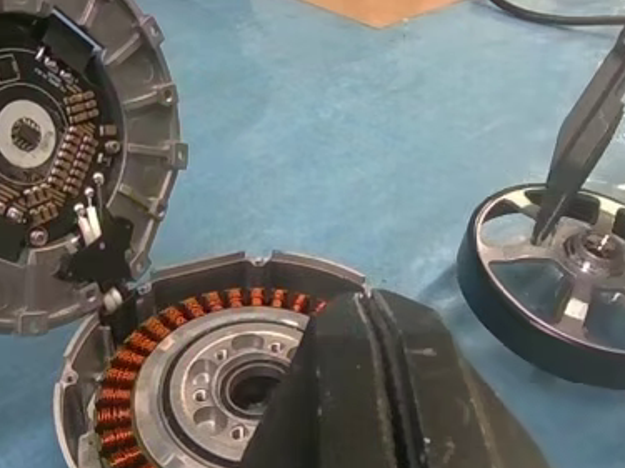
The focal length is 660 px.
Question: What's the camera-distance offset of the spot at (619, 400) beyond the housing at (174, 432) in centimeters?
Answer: 5.9

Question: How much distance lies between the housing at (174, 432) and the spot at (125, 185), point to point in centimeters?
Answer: 6.5

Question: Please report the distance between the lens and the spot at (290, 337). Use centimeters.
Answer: 17.2

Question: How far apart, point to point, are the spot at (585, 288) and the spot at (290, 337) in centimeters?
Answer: 9.8

